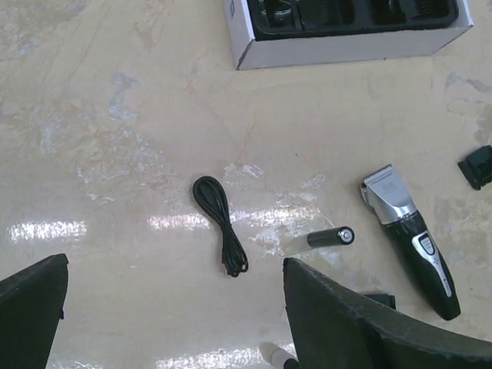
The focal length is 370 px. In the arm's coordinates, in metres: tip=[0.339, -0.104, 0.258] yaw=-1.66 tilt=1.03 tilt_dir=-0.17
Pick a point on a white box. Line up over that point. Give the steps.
White box: at (252, 54)
Spot straight below the gripper: (154, 266)
Offset right in the image ~ 0.102 m
Offset up in the image ~ 0.229 m
Image right, in the arm's axes = (cos(yaw), sin(yaw)) = (cos(-1.66), sin(-1.66)) = (-0.089, -0.996)
Image up, in the arm's axes = (-sin(yaw), cos(yaw)) = (0.996, -0.089)
Move = offset right * image right + offset up * image up = 0.102 * (-0.089, -0.996) + 0.229 * (0.996, -0.089) = (0.219, -0.122) m
Goal = tip + move = (0.339, -0.104) + (0.219, -0.122) = (0.558, -0.226) m
Distance to move = sqrt(0.219**2 + (-0.122)**2) = 0.251 m
Lined up to begin with (within 0.02 m)? 0.251 >= 0.02, so no
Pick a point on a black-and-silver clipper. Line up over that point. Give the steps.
Black-and-silver clipper: at (385, 193)
Spot straight below the gripper: (154, 266)
Offset right in the image ~ 0.250 m
Offset up in the image ~ 0.079 m
Image right, in the arm's axes = (cos(yaw), sin(yaw)) = (cos(-1.66), sin(-1.66)) = (-0.089, -0.996)
Image up, in the arm's axes = (-sin(yaw), cos(yaw)) = (0.996, -0.089)
Move = offset right * image right + offset up * image up = 0.250 * (-0.089, -0.996) + 0.079 * (0.996, -0.089) = (0.056, -0.256) m
Goal = tip + move = (0.339, -0.104) + (0.056, -0.256) = (0.395, -0.360) m
Distance to move = sqrt(0.056**2 + (-0.256)**2) = 0.262 m
Lined up to begin with (within 0.02 m)? 0.262 >= 0.02, so no
